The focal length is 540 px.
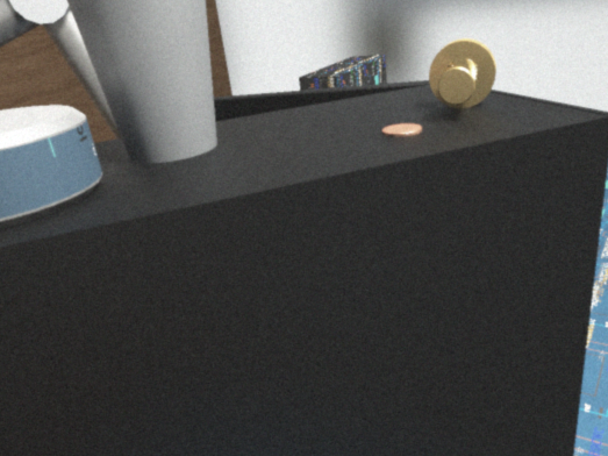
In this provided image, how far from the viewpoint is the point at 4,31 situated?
0.549 metres

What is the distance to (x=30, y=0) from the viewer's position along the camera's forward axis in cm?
53.7

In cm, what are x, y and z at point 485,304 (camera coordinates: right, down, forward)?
(9.7, 4.1, 28.2)

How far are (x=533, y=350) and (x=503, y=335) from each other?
2.7 centimetres

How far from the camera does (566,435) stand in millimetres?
345

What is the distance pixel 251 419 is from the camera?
26.1cm

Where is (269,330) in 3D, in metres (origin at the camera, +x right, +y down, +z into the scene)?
(-0.016, 0.047, 0.247)

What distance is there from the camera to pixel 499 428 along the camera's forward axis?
32.1 centimetres

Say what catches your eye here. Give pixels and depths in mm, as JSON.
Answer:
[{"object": "bolt", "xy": [463, 73], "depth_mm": 278}, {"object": "cup", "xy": [148, 54], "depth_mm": 259}, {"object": "coin", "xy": [401, 130], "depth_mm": 278}]

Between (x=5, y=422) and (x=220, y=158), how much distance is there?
149 millimetres

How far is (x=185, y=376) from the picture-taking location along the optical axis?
0.241 m

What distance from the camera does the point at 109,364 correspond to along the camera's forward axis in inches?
9.00

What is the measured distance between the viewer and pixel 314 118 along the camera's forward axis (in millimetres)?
342
